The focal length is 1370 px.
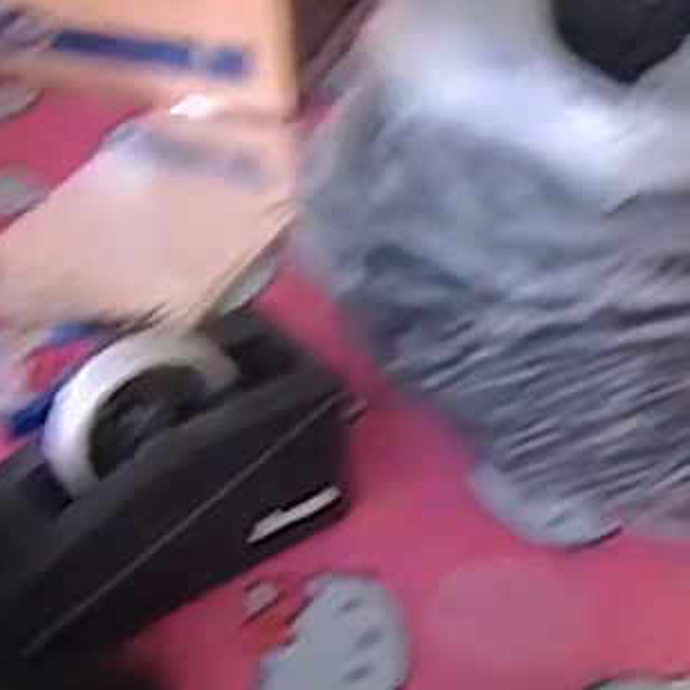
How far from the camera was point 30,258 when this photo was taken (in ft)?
2.91

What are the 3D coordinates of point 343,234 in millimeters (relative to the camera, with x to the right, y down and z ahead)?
(-1, -55, 689)

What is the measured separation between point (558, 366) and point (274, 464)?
139 mm

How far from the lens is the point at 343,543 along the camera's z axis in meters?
0.66

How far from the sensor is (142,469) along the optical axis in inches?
23.39

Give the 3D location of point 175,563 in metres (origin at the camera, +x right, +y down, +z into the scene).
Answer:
(-0.076, 0.099, 0.611)

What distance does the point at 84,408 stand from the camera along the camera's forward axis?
0.59 metres

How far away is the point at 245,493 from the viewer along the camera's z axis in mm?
619

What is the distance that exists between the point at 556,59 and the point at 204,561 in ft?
0.89

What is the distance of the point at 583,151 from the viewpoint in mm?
586

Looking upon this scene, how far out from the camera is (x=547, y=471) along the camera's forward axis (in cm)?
65.8

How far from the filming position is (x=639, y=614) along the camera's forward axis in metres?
0.62

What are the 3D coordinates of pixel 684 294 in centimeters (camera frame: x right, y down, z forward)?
(15.4, -2.3, 62.7)

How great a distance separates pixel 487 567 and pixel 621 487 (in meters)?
0.07

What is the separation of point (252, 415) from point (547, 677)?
0.17 m

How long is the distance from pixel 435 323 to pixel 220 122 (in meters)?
0.40

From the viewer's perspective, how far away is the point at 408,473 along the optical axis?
2.304ft

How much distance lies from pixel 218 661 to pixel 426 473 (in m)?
0.16
